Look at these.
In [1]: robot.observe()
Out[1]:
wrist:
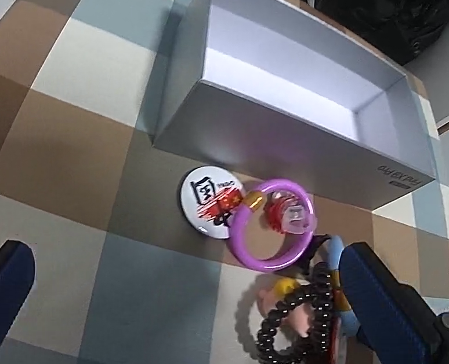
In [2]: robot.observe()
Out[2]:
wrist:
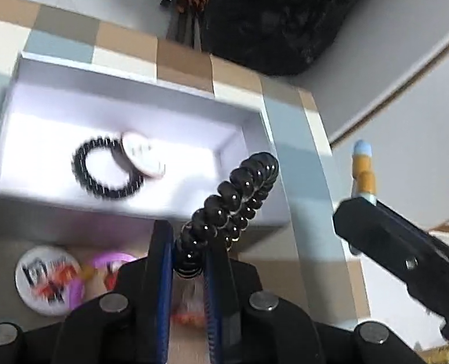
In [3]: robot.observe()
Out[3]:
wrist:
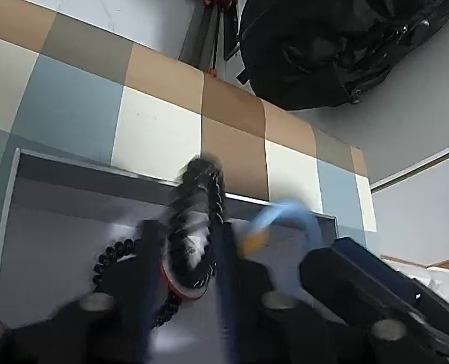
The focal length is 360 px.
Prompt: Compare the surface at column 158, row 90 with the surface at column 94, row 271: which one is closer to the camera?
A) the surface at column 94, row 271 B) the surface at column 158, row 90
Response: A

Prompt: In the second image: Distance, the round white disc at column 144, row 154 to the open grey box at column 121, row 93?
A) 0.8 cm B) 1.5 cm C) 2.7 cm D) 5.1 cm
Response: D

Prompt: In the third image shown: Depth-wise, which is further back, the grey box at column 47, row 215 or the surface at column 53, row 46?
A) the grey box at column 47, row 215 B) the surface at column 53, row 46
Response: B

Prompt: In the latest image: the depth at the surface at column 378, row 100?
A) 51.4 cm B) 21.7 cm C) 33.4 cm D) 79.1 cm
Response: A

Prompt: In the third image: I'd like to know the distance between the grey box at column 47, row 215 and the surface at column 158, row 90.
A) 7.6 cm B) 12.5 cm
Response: B

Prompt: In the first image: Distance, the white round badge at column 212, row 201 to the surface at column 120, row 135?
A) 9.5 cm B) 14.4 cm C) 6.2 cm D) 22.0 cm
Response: C

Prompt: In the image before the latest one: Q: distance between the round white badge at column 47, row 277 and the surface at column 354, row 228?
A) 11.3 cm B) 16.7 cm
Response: B

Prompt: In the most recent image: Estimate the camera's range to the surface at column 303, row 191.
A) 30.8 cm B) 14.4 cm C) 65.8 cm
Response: A

